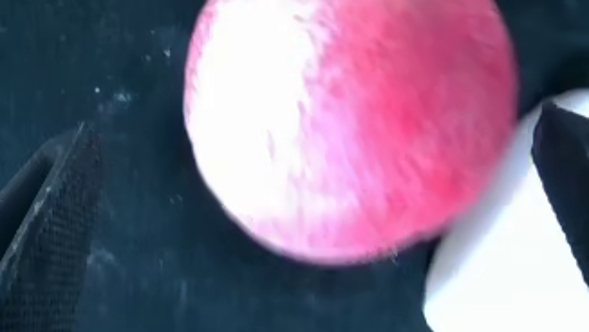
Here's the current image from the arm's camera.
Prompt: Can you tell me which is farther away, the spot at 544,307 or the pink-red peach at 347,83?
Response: spot at 544,307

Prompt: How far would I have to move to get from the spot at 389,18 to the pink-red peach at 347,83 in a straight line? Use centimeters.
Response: 1.3

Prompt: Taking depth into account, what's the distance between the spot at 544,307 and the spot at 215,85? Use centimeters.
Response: 13.2

